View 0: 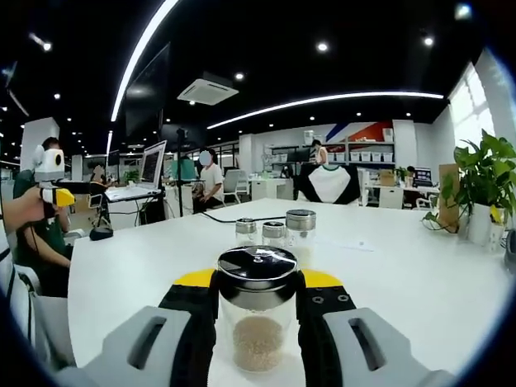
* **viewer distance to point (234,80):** 2.80 m
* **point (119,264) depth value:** 0.28 m
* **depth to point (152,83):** 0.61 m
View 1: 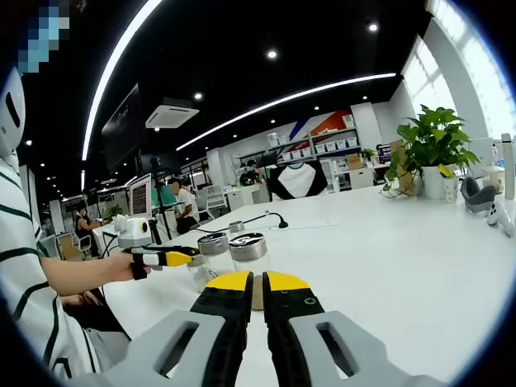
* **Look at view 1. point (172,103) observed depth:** 2.47 m
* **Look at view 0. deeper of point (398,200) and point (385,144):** point (385,144)
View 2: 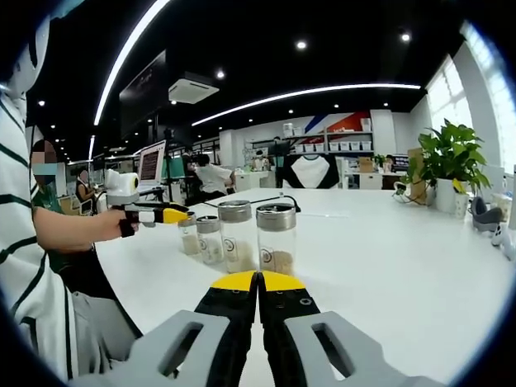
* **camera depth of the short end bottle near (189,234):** 0.34 m
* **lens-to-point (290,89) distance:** 3.78 m
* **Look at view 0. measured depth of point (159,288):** 0.23 m
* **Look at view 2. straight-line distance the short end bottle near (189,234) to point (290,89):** 4.46 m
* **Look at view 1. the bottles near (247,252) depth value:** 0.23 m
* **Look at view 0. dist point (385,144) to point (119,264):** 5.23 m
